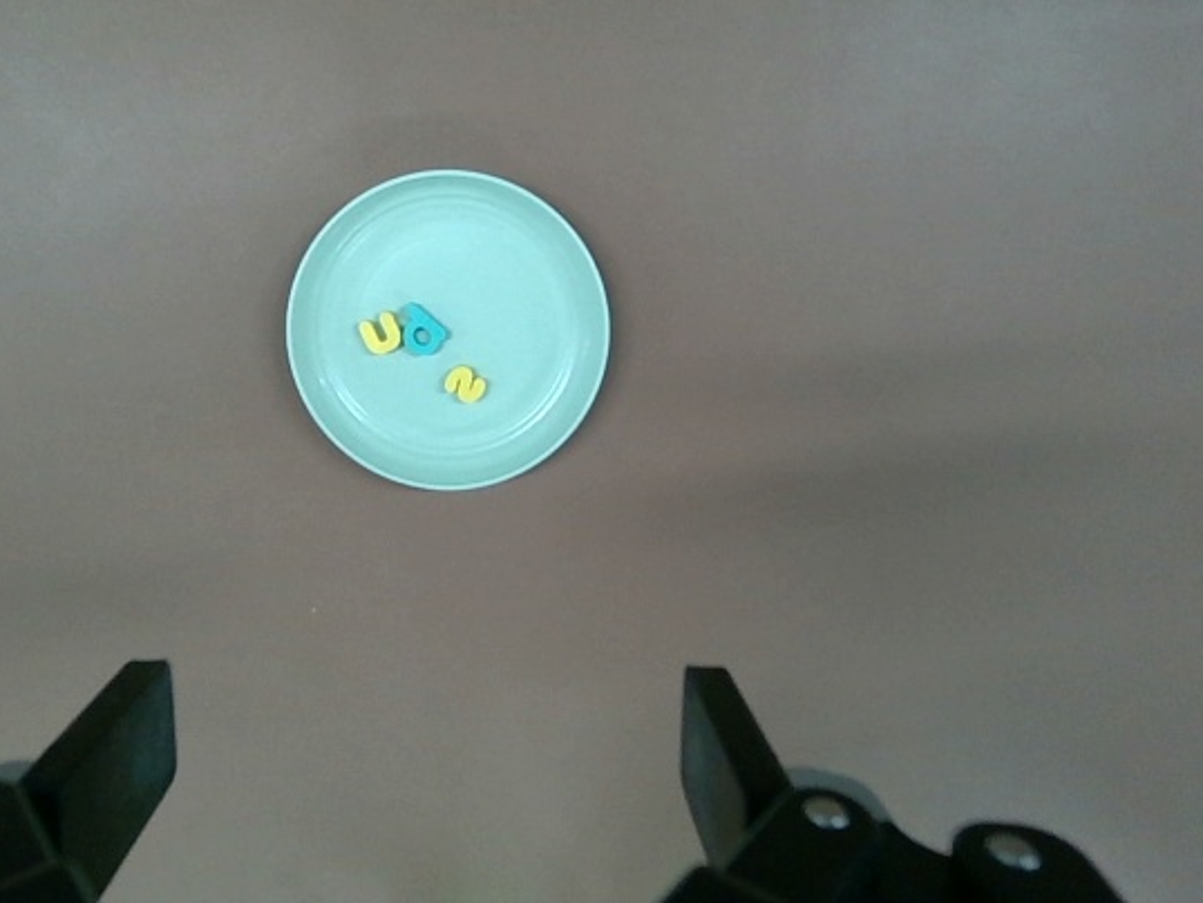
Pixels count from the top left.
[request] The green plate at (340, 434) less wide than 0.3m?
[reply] Yep
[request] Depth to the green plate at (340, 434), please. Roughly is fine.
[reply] 55cm
